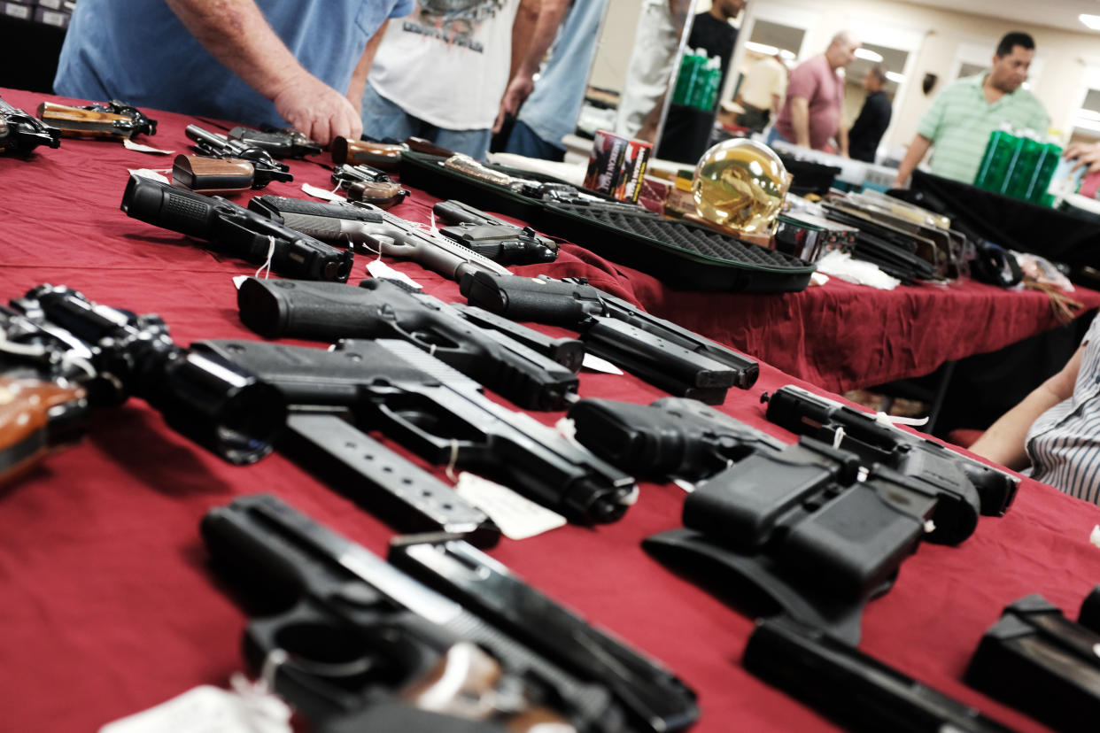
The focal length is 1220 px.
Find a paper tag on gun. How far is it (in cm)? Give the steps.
Location: (507, 508)
Edge pixels: (458, 482), (554, 528)
Span in the image = √((554 - 458)² + (528 - 482)²) = 106 px
True span ≈ 5.0 cm
Depth = focal length × true span / span in the image = 1220 × 5.0 / 106 = 57.5 cm
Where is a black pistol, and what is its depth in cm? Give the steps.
Location: (412, 327)
Edge pixels: (240, 288), (577, 381)
Span in the image = √((577 - 240)² + (381 - 288)²) = 350 px
True span ≈ 19.2 cm
Depth = focal length × true span / span in the image = 1220 × 19.2 / 350 = 66.9 cm
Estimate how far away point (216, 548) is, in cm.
48.6
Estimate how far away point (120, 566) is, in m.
0.478
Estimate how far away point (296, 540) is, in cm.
48.0
